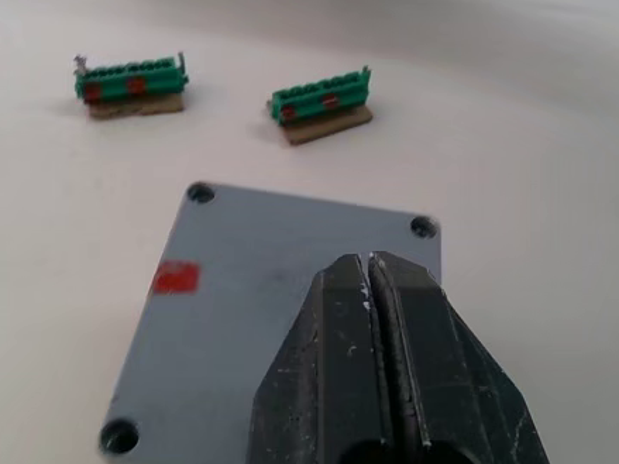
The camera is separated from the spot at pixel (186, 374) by 106mm.
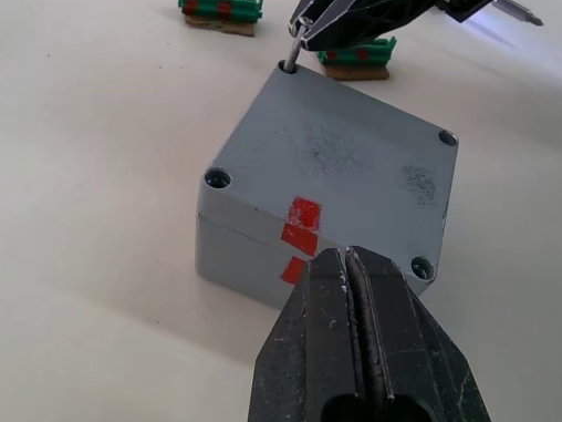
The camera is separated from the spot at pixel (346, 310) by 64mm.
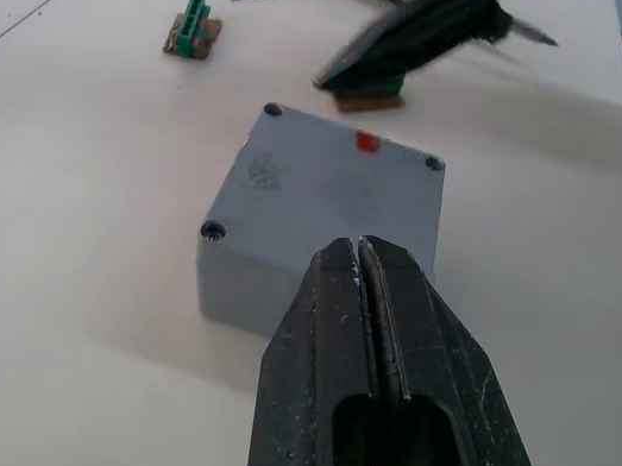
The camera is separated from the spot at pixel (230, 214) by 134mm.
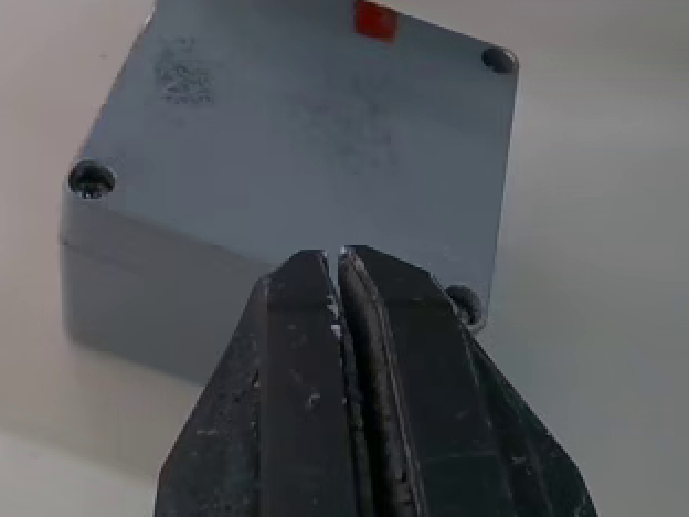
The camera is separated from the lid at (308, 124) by 144mm.
